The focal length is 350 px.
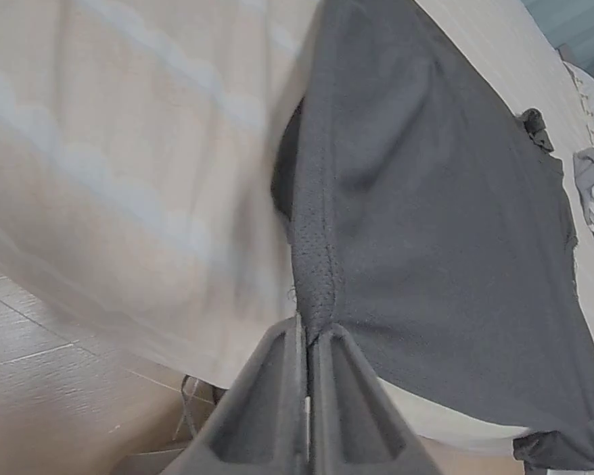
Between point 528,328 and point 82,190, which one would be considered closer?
point 82,190

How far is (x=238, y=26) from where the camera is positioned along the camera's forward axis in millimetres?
196

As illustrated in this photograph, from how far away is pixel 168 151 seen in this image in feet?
0.54

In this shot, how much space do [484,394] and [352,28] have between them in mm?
333

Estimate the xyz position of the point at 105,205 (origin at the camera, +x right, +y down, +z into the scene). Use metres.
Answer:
(-0.087, -0.011, 0.149)

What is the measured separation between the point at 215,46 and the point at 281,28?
0.06 m

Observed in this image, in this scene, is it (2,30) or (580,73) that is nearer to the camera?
(2,30)

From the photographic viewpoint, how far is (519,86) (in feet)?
1.89

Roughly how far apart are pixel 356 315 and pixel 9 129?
0.673 feet

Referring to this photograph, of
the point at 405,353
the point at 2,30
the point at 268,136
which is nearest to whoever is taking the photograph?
the point at 2,30

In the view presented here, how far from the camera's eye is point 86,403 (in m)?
0.46

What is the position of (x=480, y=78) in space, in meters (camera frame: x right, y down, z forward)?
(0.259, -0.211, 0.420)

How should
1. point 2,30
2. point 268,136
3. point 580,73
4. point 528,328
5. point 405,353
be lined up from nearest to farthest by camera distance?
point 2,30 < point 268,136 < point 405,353 < point 528,328 < point 580,73

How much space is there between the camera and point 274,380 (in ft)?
0.24

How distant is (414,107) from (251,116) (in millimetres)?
170

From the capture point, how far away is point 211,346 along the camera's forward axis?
18.8 cm

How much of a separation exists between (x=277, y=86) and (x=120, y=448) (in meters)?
0.56

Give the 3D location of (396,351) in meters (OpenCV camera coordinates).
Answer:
(0.064, 0.077, 0.230)

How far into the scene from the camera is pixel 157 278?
166 mm

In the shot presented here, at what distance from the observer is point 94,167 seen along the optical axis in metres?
0.14

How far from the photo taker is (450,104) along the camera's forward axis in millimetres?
343

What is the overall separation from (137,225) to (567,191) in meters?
0.81

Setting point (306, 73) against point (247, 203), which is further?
point (306, 73)
